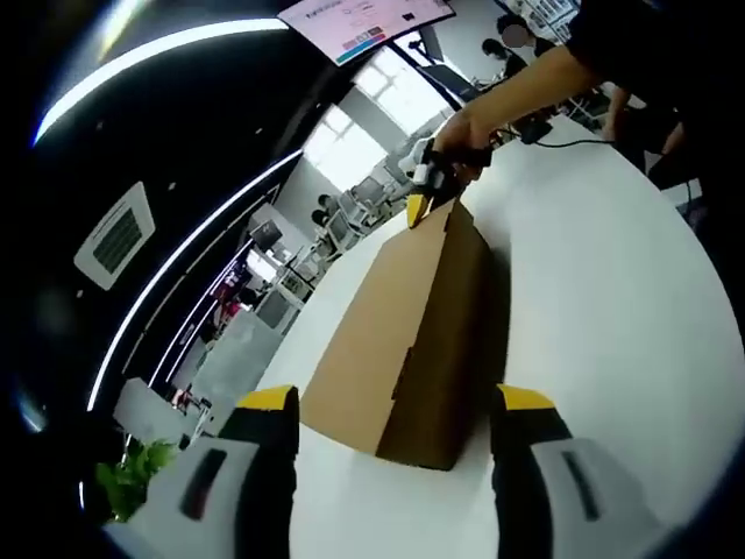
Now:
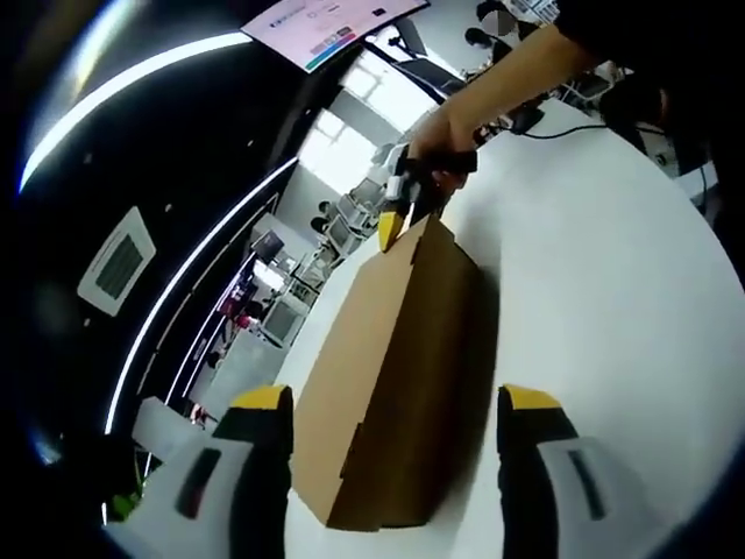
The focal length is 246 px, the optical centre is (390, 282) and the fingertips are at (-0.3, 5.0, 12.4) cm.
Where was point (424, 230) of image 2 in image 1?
[452, 208]
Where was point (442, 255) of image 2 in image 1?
[464, 234]
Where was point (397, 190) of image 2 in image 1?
[424, 176]
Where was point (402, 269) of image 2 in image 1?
[432, 241]
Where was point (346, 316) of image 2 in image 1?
[371, 285]
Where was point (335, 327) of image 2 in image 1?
[359, 297]
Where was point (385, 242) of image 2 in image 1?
[413, 220]
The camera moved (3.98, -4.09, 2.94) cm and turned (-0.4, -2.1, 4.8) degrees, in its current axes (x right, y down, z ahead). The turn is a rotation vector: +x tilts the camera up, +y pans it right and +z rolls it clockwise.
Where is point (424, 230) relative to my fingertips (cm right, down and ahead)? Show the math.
Match in image 1: (452, 208)
Lens distortion: too large to triangulate
Depth by eye ≈ 23.9 cm
Right of the camera ≈ 3.4 cm
Down from the camera ≈ -5.2 cm
From the fingertips = (right, down, depth) − fingertips = (3.4, -5.2, 23.9) − (-0.3, 5.0, 12.4) = (3.7, -10.2, 11.5) cm
Between the fingers? no
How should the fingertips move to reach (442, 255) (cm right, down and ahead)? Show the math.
Match in image 1: (464, 234)
Lens distortion: too large to triangulate
Depth by eye ≈ 24.1 cm
Right of the camera ≈ 5.3 cm
Down from the camera ≈ -2.7 cm
From the fingertips = (right, down, depth) − fingertips = (5.3, -2.7, 24.1) − (-0.3, 5.0, 12.4) = (5.6, -7.7, 11.7) cm
Between the fingers? no
